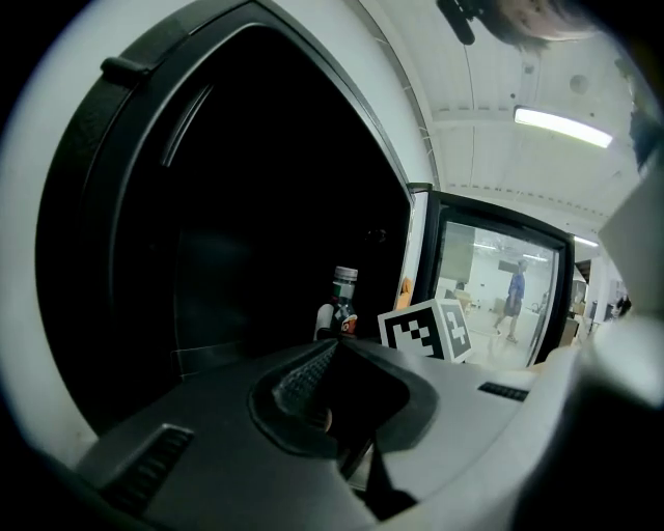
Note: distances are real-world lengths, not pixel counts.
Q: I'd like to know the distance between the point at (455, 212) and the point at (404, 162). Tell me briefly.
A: 126.6cm or so.
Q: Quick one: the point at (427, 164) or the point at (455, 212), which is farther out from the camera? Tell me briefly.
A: The point at (427, 164), by depth.
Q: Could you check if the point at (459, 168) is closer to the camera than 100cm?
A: no
